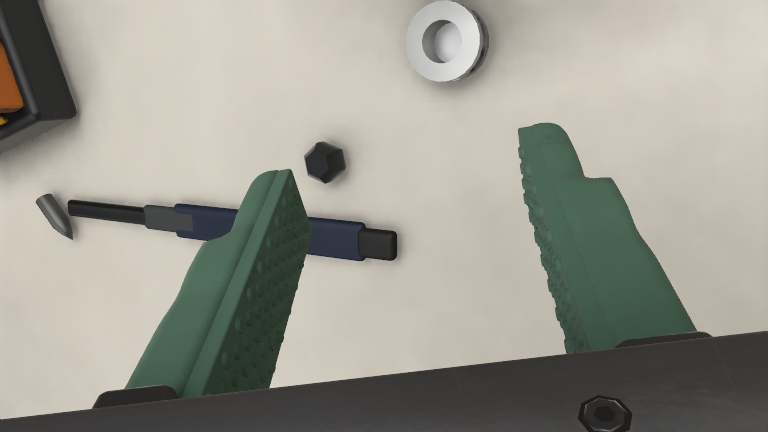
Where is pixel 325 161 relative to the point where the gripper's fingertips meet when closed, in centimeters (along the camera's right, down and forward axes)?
(-4.7, -3.0, 27.1)

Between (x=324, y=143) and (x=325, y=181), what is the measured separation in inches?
1.08

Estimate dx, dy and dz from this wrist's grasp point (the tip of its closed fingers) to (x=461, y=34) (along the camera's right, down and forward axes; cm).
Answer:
(4.1, -10.1, 21.2)

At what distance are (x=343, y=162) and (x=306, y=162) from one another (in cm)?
2.7

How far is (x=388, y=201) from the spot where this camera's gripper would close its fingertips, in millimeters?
280

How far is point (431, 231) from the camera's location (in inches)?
16.69

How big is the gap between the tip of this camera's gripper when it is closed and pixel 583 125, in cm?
24.8

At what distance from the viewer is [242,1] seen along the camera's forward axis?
0.448m

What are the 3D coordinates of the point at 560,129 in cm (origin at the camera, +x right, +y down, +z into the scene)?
(4.0, -2.0, 13.7)

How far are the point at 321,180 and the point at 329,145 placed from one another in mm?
26

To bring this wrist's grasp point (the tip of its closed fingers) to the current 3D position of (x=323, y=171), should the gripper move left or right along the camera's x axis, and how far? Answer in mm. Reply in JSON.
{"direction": "left", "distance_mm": 49}

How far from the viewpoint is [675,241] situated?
1.180ft

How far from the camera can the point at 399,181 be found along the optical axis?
0.426m

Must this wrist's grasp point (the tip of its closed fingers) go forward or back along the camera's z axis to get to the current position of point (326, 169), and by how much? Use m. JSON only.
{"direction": "forward", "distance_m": 0.272}

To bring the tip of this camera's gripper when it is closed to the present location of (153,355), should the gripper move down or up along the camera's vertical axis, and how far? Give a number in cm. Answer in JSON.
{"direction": "down", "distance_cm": 3.1}

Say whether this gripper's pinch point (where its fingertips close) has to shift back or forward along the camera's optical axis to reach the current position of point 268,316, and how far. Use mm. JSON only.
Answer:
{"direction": "back", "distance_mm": 31}

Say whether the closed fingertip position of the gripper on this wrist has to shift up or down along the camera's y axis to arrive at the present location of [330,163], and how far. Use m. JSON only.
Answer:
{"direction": "up", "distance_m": 0.028}

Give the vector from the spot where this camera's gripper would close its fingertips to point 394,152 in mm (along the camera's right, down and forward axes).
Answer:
(1, -36, 270)

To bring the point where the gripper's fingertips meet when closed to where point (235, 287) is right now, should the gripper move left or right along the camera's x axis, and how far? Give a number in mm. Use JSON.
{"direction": "left", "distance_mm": 34}

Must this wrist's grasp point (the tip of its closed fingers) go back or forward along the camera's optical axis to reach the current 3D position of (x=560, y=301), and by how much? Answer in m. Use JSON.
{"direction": "back", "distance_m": 0.048}
